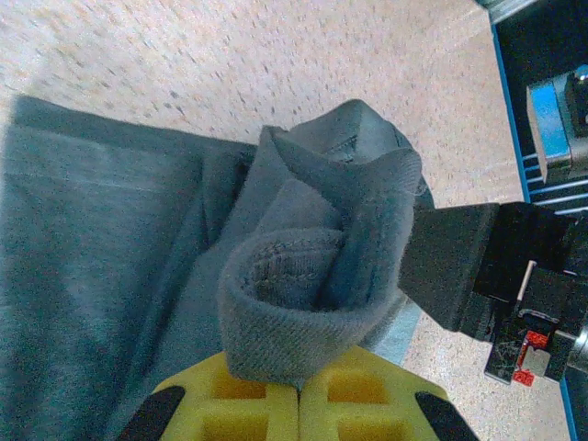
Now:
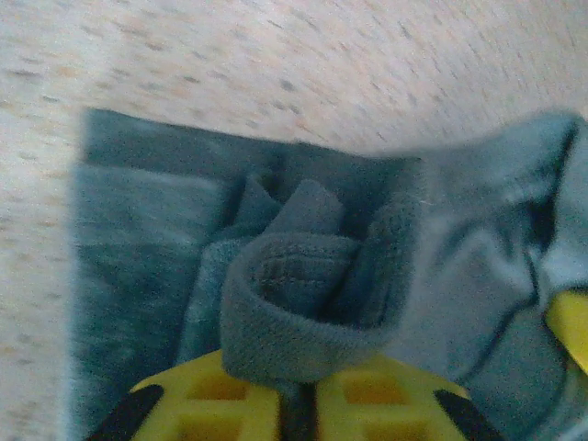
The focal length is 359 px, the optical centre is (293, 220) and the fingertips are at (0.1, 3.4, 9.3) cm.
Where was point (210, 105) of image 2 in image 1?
[119, 101]
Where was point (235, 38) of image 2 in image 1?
[137, 63]
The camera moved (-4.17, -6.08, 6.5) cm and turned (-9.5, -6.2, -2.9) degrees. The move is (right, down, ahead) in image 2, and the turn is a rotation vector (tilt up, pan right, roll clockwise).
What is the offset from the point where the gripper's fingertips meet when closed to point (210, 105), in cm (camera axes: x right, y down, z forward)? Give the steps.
In image 1: (119, 101)
Lens distortion: small
Corrected for the turn = (119, 101) rotated by (9.5, 6.2, 2.9) degrees = (162, 30)
Shift in y = 30 - 105 = -75 px
Pixels from centre = 30 - 220 = -190 px
Depth = (focal length * move down - pixels from centre * move ahead) / shift = (359 * (-6.08) - (-190) * 6.5) / (-75) = (-2182.72 - (-1235)) / (-75) = -947.72 / (-75) = 12.6 cm
Right of the camera = (x - centre x) * depth / focal length = (210 - 293) * 12.6 / 359 = -2.9 cm
Down from the camera = (y - centre y) * depth / focal length = (105 - 220) * 12.6 / 359 = -4.0 cm
From the fingertips = (right, down, depth) - fingertips = (-2.9, -4.0, 12.6) - (0.1, 3.4, 9.3) = (-3.0, -7.4, 3.3) cm
If I closed now, would that point be between the fingertips? no
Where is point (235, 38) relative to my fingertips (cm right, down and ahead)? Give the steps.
In image 1: (137, 63)
Lens distortion: small
Corrected for the turn = (137, 63) rotated by (9.5, 6.2, 2.9) degrees = (179, -13)
Shift in x = 179 - 235 = -56 px
Pixels from centre = 179 - 293 = -114 px
Depth = (focal length * move right - pixels from centre * move ahead) / shift = (359 * (-4.17) - (-114) * 6.5) / (-56) = (-1497.03 - (-741)) / (-56) = -756.03 / (-56) = 13.5 cm
Right of the camera = (x - centre x) * depth / focal length = (235 - 293) * 13.5 / 359 = -2.2 cm
Down from the camera = (y - centre y) * depth / focal length = (38 - 220) * 13.5 / 359 = -6.8 cm
From the fingertips = (right, down, depth) - fingertips = (-2.2, -6.8, 13.5) - (0.1, 3.4, 9.3) = (-2.3, -10.2, 4.2) cm
If I closed now, would that point be between the fingertips? no
